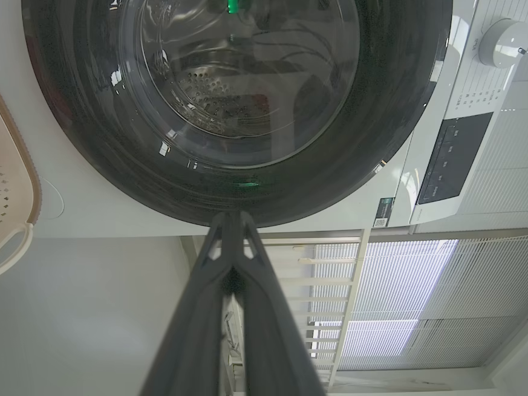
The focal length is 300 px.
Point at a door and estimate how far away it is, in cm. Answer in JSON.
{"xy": [388, 111], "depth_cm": 37.5}
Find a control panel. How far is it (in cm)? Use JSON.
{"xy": [449, 155], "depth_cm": 45.5}
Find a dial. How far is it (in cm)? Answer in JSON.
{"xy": [504, 42], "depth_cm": 35.1}
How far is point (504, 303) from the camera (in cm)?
206.1
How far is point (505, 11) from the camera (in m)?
0.339
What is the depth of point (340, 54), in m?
0.374
